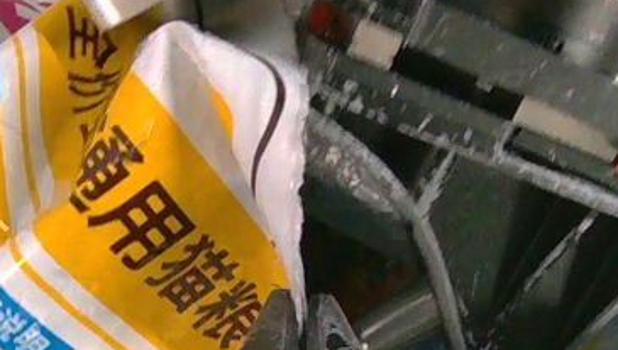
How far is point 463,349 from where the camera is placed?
19.5 cm

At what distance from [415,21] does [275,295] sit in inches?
2.39

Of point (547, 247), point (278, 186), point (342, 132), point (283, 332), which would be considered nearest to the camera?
point (283, 332)

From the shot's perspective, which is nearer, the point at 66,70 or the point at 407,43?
the point at 407,43

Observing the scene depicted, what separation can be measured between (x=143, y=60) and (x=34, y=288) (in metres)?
0.056

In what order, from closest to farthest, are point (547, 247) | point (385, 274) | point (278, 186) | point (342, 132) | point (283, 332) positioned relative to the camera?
point (283, 332), point (278, 186), point (342, 132), point (547, 247), point (385, 274)

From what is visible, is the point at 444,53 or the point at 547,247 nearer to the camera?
the point at 444,53

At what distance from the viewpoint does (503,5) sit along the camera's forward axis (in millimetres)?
161

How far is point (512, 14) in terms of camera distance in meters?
0.161

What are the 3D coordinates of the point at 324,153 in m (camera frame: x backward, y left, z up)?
(-0.163, -0.003, 0.005)

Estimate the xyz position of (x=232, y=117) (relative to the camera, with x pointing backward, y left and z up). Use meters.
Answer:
(-0.142, 0.015, 0.011)

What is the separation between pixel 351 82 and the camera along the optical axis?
15.4cm

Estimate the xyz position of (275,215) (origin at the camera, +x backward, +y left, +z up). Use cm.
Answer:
(-13.9, 0.6, -0.8)

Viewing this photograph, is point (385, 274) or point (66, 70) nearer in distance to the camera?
point (66, 70)

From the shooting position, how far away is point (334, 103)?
0.158 metres

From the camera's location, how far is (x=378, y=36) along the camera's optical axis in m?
0.147

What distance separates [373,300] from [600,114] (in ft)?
0.270

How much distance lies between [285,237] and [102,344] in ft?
0.181

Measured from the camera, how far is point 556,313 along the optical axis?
192 millimetres

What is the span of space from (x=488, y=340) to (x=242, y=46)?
102 millimetres

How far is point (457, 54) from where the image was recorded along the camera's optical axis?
0.494 feet

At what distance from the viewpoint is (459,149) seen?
16.0 centimetres

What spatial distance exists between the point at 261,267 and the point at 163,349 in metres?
0.033
